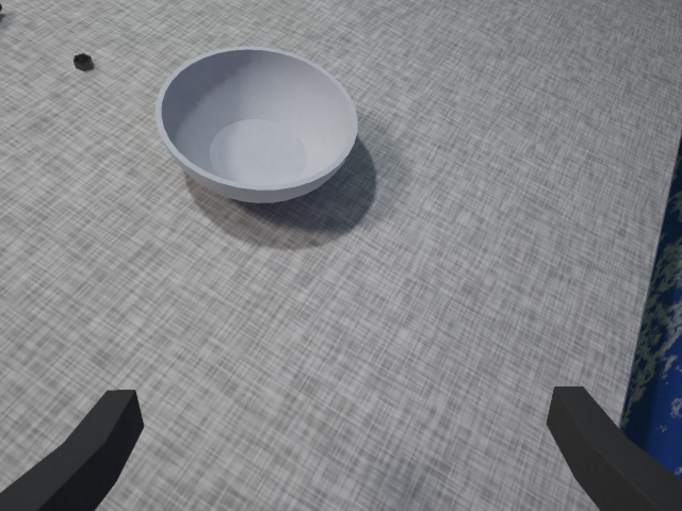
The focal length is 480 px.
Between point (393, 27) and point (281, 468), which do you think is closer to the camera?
point (281, 468)

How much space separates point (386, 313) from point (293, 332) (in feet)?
0.163

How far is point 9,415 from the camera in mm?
200

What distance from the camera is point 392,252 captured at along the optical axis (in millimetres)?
273

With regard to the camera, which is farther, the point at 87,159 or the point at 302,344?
the point at 87,159

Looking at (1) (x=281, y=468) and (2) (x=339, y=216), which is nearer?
(1) (x=281, y=468)

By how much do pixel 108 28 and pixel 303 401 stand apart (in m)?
0.283

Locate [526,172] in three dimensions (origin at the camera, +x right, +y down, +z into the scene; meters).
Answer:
(0.125, -0.055, 0.323)

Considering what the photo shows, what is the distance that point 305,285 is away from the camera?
0.830 ft

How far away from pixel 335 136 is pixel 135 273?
0.134m

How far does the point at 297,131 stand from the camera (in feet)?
0.986

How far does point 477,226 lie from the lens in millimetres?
293

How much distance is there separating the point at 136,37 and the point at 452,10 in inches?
9.97

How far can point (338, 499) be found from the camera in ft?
0.670

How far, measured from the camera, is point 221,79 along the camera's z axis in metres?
0.288

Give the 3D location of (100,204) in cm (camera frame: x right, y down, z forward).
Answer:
(-12.8, -2.7, 25.7)

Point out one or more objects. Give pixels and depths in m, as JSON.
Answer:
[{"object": "nut", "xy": [83, 62], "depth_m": 0.308}, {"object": "bowl", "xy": [256, 122], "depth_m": 0.300}]

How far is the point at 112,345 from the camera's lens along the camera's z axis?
221 mm
